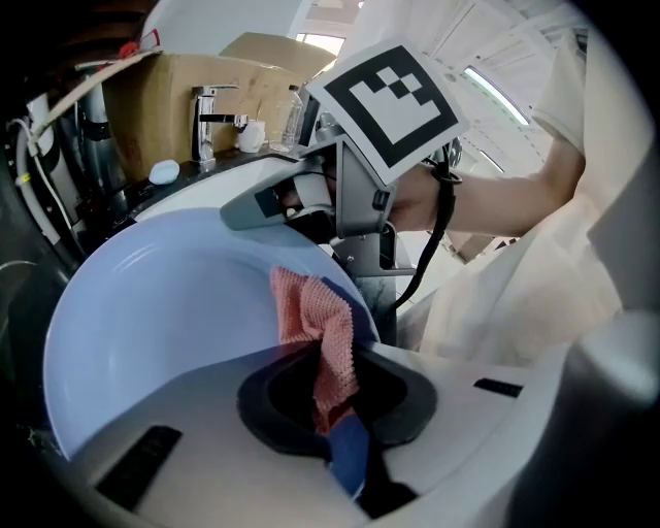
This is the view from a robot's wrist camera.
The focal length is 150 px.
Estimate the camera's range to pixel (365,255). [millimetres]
125 mm.
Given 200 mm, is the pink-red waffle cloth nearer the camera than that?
Yes.
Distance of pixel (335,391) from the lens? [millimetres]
63 mm.
